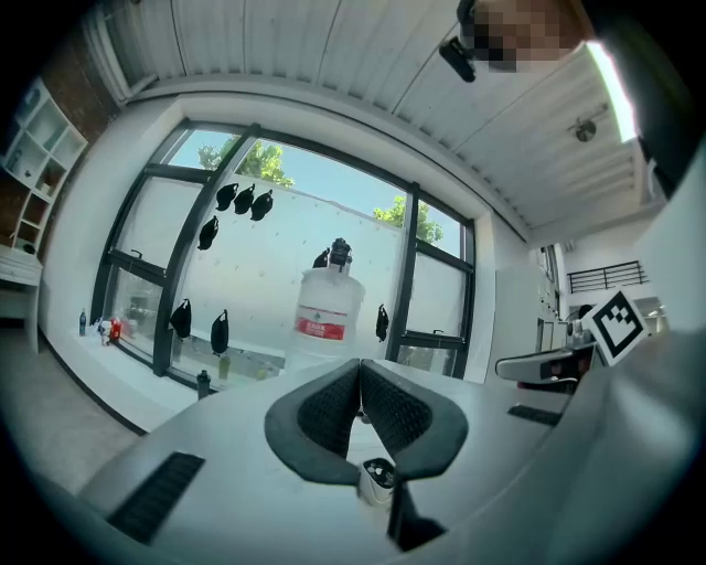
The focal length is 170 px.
Input: Please determine how far apart the spot at pixel (x=291, y=157) and the bottle located at (x=328, y=315) are.
1) 0.7 m
2) 1.5 m
Output: 2
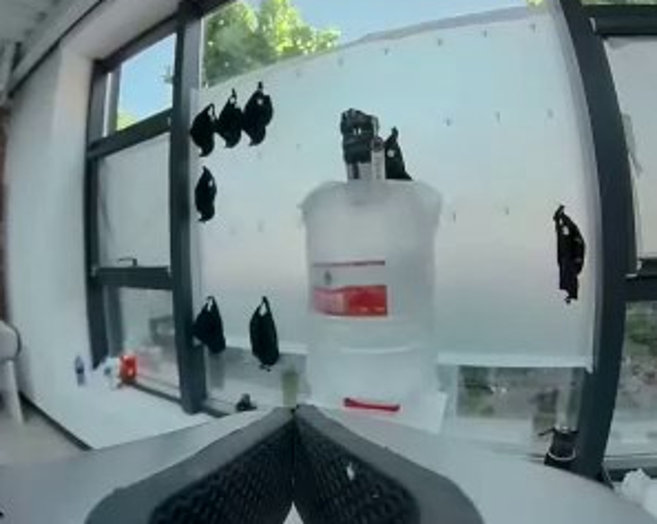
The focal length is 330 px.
Input: Please determine how far apart the spot at pixel (x=273, y=224) and the bottle located at (x=368, y=277) are.
1) 1.9 m
2) 1.3 m
3) 0.9 m
Output: 3
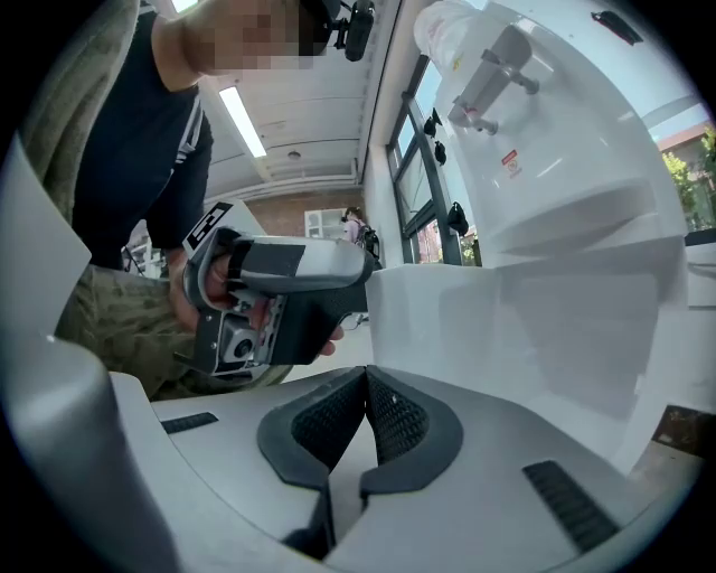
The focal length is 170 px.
Input: Please determine how far apart the spot at pixel (x=376, y=144) and the spot at pixel (x=310, y=252) are.
1) 1.6 m
2) 5.9 m
3) 3.0 m
Output: 3
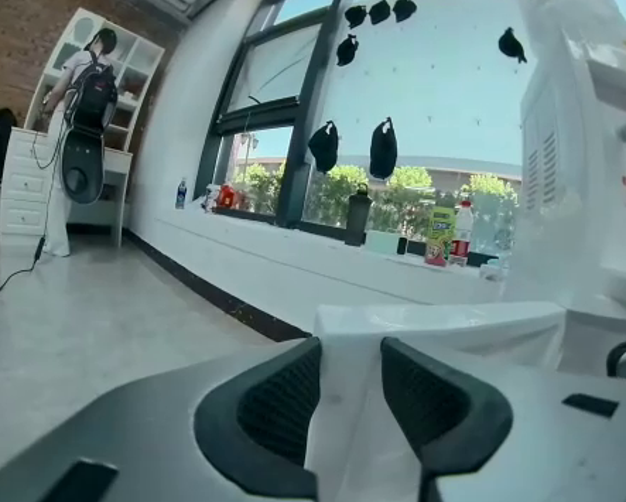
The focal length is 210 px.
Input: Please determine how far apart the spot at pixel (x=314, y=222) and the white panel located at (x=438, y=333) are.
1) 1.0 m
2) 0.7 m
Output: 1
